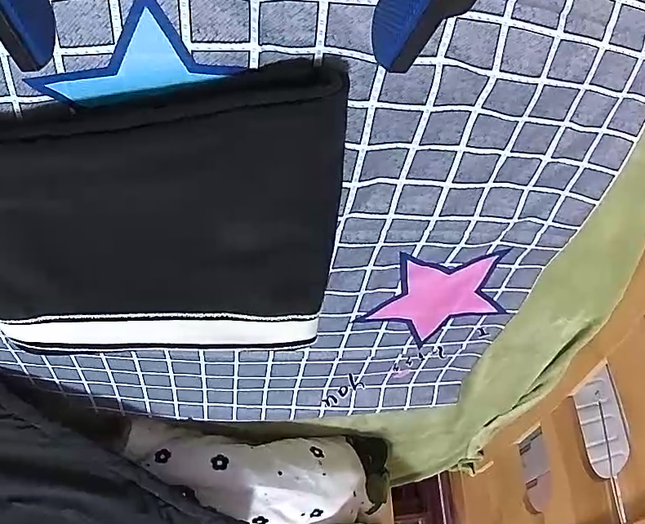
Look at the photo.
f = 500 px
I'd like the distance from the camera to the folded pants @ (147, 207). It's about 34.7 centimeters away.
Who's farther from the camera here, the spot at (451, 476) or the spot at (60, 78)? It's the spot at (451, 476).
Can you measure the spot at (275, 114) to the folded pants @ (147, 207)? approx 12.0 centimeters
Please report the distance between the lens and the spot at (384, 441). Somewhere near 96.9 centimeters.
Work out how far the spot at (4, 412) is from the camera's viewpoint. It's about 58.8 centimeters away.
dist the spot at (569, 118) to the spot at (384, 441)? approx 76.5 centimeters
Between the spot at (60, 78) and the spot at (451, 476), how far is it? Roughly 127.0 centimeters.
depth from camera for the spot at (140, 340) I'd say 45.6 centimeters.
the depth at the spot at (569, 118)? Approximately 36.6 centimeters.
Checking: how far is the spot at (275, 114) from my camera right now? The depth is 30.1 centimeters.
